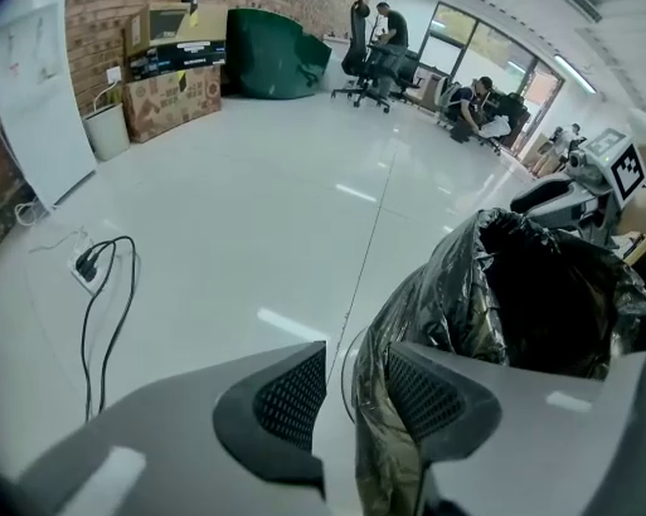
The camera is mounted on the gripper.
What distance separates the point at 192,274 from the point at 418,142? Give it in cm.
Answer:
The real-world distance between the point at 192,274 and the point at 418,142 is approximately 159.7 cm.
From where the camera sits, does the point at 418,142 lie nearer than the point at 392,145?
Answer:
nope
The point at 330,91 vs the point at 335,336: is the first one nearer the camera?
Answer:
nope
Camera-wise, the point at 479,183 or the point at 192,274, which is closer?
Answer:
Of the point at 479,183 and the point at 192,274, the one in front from the camera's view is the point at 192,274.
